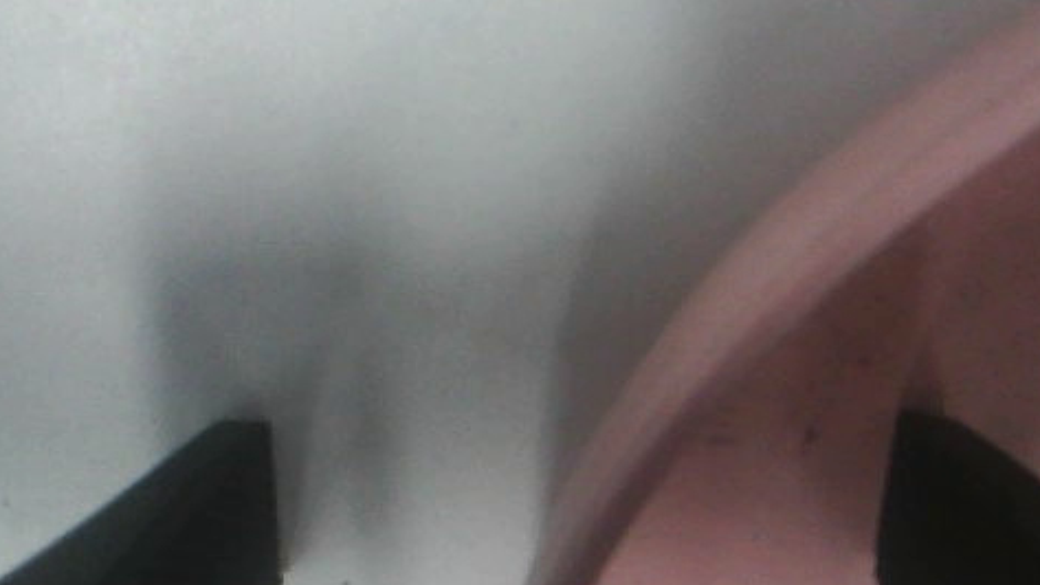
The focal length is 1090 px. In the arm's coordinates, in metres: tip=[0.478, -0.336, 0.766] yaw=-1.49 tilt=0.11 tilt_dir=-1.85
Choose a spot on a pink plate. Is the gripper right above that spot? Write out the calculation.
Pink plate: pixel (753, 300)
Where the gripper would land: (576, 489)
Offset right in the image ≈ 0.019 m
Offset up in the image ≈ 0.023 m
Image right, in the arm's axes = (cos(yaw), sin(yaw)) = (cos(-1.49), sin(-1.49)) = (0.081, -0.997)
Image up, in the arm's axes = (-sin(yaw), cos(yaw)) = (0.997, 0.081)
Move = offset right × image right + offset up × image up = 0.019 × (0.081, -0.997) + 0.023 × (0.997, 0.081) = (0.024, -0.017) m
New position = tip + move = (0.478, -0.336) + (0.024, -0.017) = (0.502, -0.353) m
Length of the move = √(0.024² + (-0.017)²) = 0.029 m
Lined up (within 0.02 m)? 0.029 ≥ 0.02, so no
